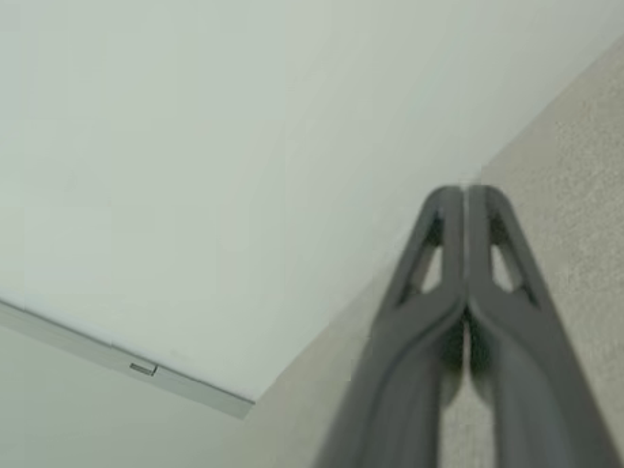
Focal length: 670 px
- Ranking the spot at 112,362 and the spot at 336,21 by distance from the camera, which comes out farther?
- the spot at 112,362
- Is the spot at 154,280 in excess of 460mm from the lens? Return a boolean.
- true
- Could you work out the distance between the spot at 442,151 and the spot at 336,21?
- ~178mm
